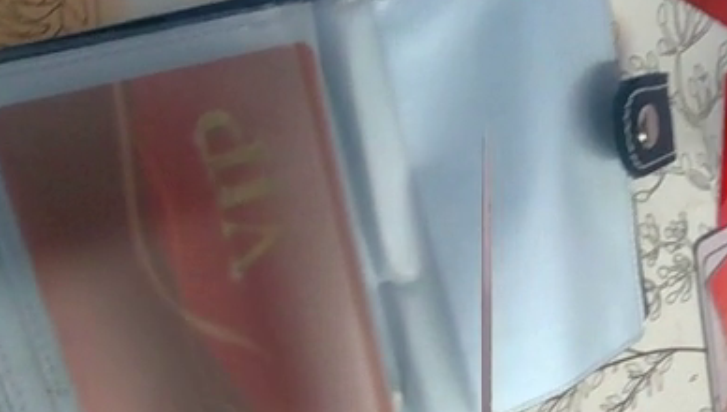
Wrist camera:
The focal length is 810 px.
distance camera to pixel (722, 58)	0.222 metres
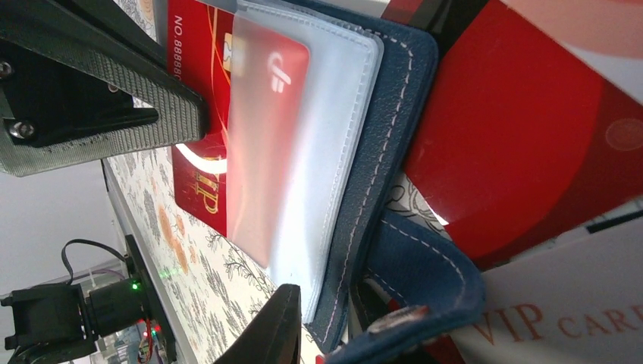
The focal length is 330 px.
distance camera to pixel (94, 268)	0.727 metres
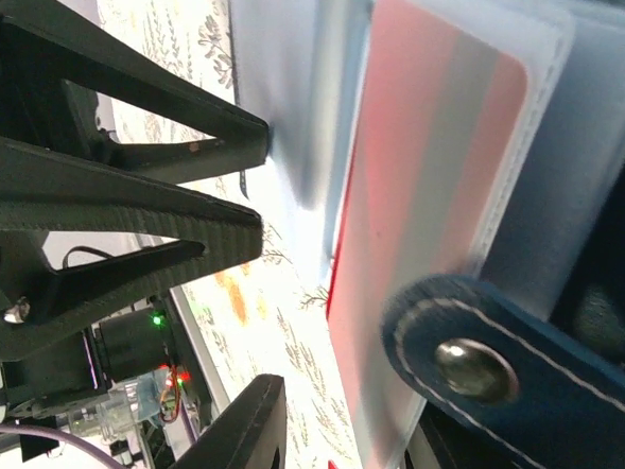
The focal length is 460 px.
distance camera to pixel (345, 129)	0.116 metres
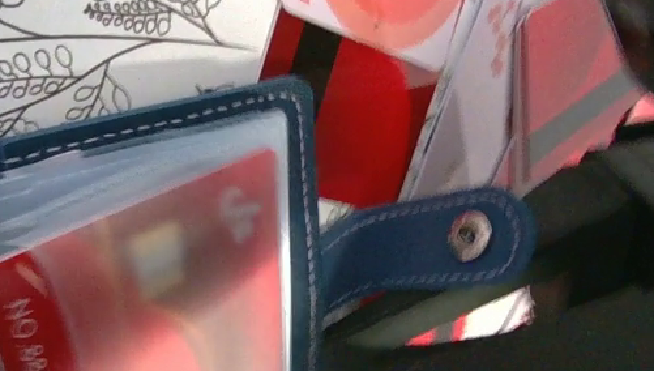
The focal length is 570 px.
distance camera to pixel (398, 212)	0.133 metres
